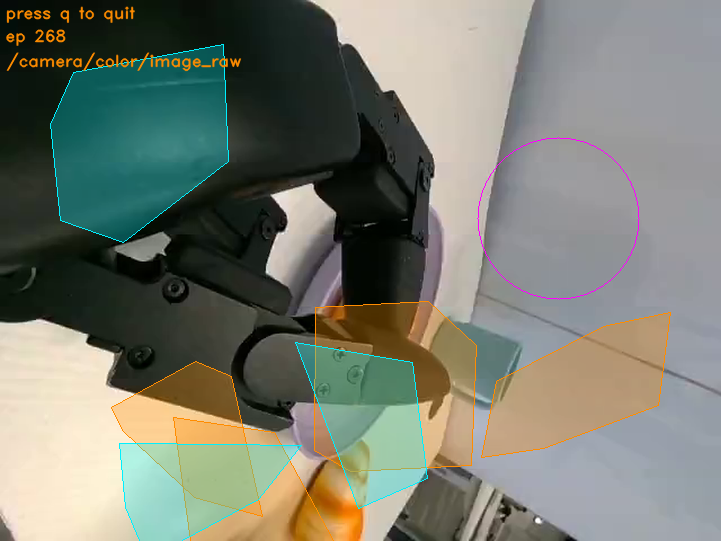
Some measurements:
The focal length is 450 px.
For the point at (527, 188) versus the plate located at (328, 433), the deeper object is the point at (527, 188).
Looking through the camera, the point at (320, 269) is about 27cm away.
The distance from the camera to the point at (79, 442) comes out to 18cm.
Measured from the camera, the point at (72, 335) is 16cm away.
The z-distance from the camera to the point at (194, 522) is 27cm.
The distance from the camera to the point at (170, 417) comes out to 22cm.
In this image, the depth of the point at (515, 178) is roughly 52cm.
